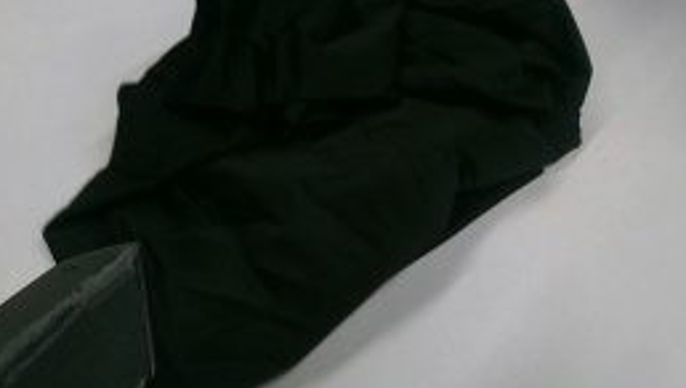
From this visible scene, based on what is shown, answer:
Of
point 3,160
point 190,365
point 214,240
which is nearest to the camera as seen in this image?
point 190,365

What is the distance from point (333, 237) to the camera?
0.645 ft

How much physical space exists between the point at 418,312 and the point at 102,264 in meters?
0.14

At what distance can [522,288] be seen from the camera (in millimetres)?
206

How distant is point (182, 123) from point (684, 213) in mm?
207

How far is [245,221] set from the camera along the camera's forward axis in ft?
0.70

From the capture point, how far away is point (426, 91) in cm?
23.9

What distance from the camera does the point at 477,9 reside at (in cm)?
25.3

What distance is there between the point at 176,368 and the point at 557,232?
5.82 inches

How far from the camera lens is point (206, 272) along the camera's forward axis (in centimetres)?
20.5

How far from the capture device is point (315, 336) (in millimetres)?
183

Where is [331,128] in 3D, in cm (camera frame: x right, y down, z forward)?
(-0.4, -2.5, 23.0)

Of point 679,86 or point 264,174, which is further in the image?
point 679,86

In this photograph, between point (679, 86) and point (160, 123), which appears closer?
point (160, 123)

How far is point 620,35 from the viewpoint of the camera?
0.31 meters

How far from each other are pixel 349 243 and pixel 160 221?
0.258 ft

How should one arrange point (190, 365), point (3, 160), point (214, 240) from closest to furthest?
point (190, 365), point (214, 240), point (3, 160)

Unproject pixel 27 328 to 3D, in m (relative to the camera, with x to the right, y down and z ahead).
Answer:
(-0.034, 0.015, 0.064)

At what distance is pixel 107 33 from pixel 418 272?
0.23 m

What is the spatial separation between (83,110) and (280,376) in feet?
0.58

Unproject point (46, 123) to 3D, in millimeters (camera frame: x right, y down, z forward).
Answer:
(-140, -33, 284)

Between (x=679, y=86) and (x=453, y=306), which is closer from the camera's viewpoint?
(x=453, y=306)

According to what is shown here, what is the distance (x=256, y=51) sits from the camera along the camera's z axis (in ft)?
0.79
